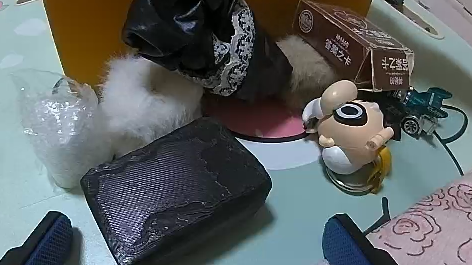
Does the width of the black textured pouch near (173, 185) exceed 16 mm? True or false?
true
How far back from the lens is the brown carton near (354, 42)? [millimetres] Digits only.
122
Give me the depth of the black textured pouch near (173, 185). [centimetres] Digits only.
10.1
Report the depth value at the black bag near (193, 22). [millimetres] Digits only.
109
